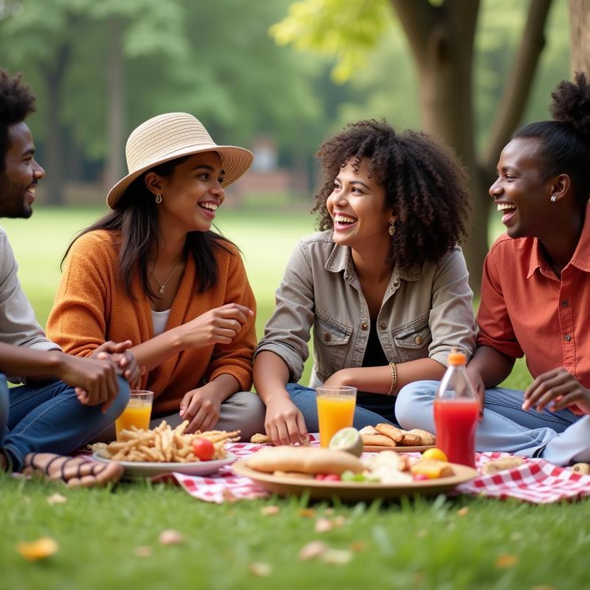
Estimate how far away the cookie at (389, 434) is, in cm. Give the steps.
Edge pixels: (377, 424), (402, 441)
Real size ≈ 12.7 cm
Size in pixels = √((402 − 377)² + (441 − 424)²) = 30 px
Focal length ≈ 1060 px
Distance = focal length × real size / size in pixels = 1060 × 12.7 / 30 = 448.7 cm
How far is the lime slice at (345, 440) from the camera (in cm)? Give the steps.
Edge pixels: (328, 446), (363, 446)
Real size ≈ 12.7 cm
Size in pixels = 363 − 328 = 35 px
Distance = focal length × real size / size in pixels = 1060 × 12.7 / 35 = 384.6 cm
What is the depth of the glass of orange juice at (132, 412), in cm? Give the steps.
Edge pixels: (152, 392), (117, 440)
Real size ≈ 23.3 cm
Size in pixels = √((152 − 117)² + (440 − 392)²) = 59 px
Distance = focal length × real size / size in pixels = 1060 × 23.3 / 59 = 418.6 cm
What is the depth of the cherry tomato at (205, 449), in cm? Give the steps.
Edge pixels: (203, 437), (203, 461)
Real size ≈ 9.0 cm
Size in pixels = 461 − 437 = 24 px
Distance = focal length × real size / size in pixels = 1060 × 9.0 / 24 = 397.5 cm
